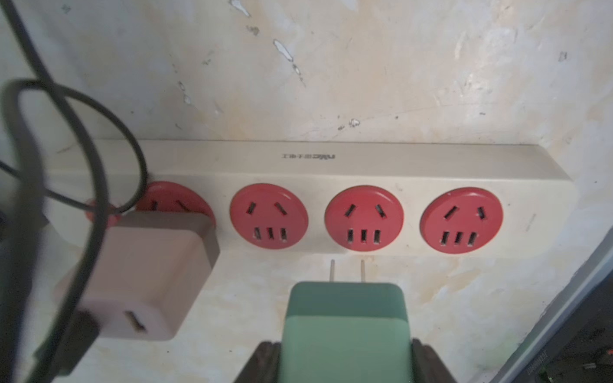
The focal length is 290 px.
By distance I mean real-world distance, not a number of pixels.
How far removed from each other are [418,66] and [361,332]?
10.0cm

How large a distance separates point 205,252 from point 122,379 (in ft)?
0.960

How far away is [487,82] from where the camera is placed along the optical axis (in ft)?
0.388

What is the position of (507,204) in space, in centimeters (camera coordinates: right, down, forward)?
(8.9, 0.5, 12.0)

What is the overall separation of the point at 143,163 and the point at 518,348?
30.1 cm

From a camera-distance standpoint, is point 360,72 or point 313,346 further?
point 360,72

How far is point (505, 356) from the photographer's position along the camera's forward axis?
0.240 m

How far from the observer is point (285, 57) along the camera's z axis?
0.406ft

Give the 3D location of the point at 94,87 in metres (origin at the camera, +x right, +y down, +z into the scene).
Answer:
(-0.095, -0.045, 0.142)

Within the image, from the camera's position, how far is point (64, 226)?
0.514 ft

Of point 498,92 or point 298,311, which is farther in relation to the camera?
point 498,92

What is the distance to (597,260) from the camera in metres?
0.167

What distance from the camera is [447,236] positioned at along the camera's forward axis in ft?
0.425

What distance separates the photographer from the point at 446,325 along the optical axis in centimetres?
22.2

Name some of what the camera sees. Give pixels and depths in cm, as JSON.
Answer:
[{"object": "green plug adapter", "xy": [344, 308], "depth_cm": 9.1}, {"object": "pinkish-brown square adapter", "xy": [144, 273], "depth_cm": 11.0}]

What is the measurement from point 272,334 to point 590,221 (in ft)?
0.773

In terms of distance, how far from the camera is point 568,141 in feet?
0.420

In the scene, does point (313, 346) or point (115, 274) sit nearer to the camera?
point (313, 346)
